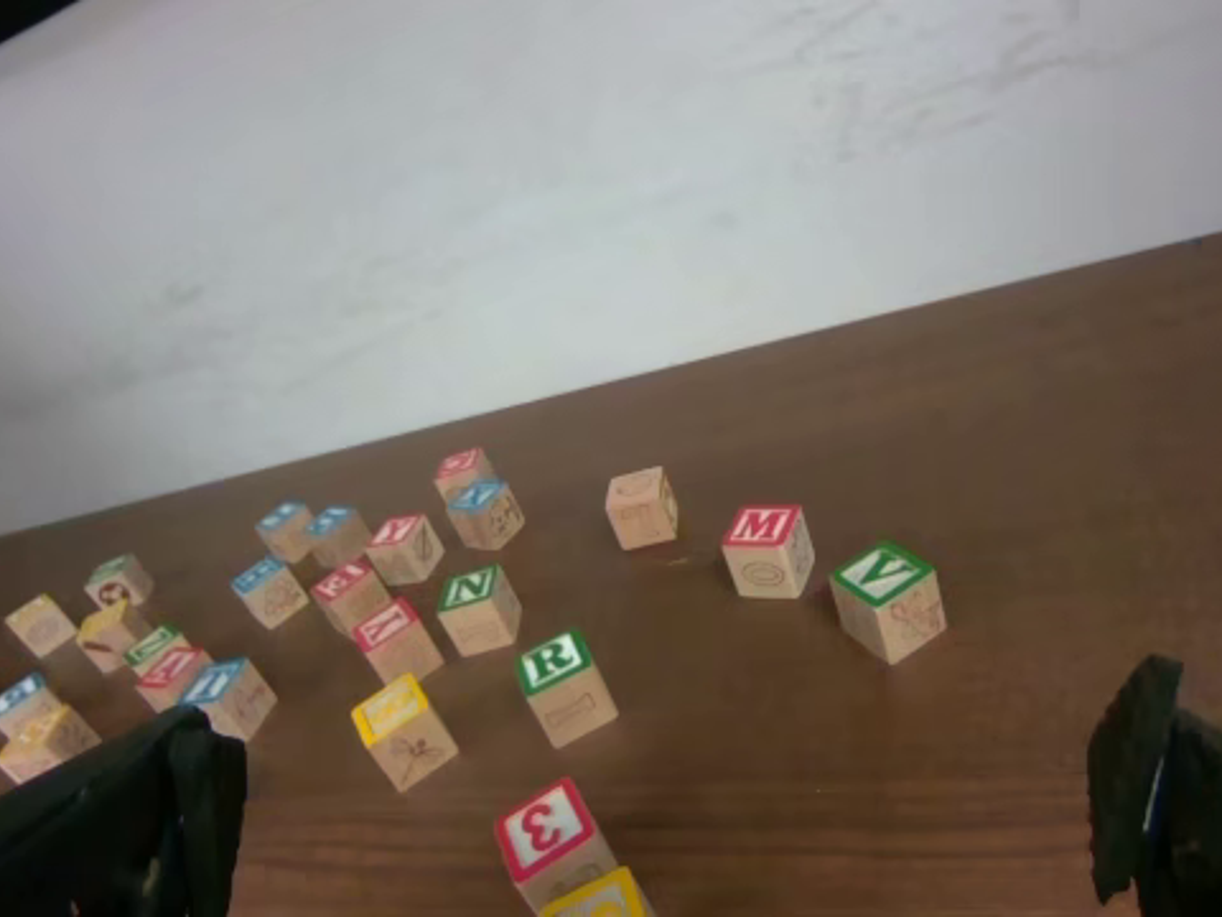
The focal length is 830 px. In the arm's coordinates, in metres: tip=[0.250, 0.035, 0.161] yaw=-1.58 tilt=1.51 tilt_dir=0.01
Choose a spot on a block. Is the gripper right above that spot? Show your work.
Block: pixel (408, 739)
Where the gripper would land: below the image
Offset right in the image ≈ -0.155 m
Offset up in the image ≈ 0.183 m
Image right, in the arm's axes = (cos(yaw), sin(yaw)) = (cos(-1.58), sin(-1.58)) = (-0.009, -1.000)
Image up, in the arm's axes = (-sin(yaw), cos(yaw)) = (1.000, -0.009)
Move = offset right × image right + offset up × image up = -0.155 × (-0.009, -1.000) + 0.183 × (1.000, -0.009) = (0.184, 0.153) m
Goal = tip + move = (0.250, 0.035) + (0.184, 0.153) = (0.434, 0.188) m
Distance to move = √(0.184² + 0.153²) = 0.239 m
Lined up (within 0.02 m)? 0.239 ≥ 0.02, so no
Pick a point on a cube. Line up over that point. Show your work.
Cube: pixel (889, 599)
Where the gripper would land: below the image
Offset right in the image ≈ 0.051 m
Offset up in the image ≈ 0.177 m
Image right, in the arm's axes = (cos(yaw), sin(yaw)) = (cos(-1.58), sin(-1.58)) = (-0.009, -1.000)
Image up, in the arm's axes = (-sin(yaw), cos(yaw)) = (1.000, -0.009)
Move = offset right × image right + offset up × image up = 0.051 × (-0.009, -1.000) + 0.177 × (1.000, -0.009) = (0.177, -0.053) m
Goal = tip + move = (0.250, 0.035) + (0.177, -0.053) = (0.427, -0.018) m
Distance to move = √(0.177² + (-0.053)²) = 0.185 m
Lined up already (within 0.02 m)? 0.185 ≥ 0.02, so no
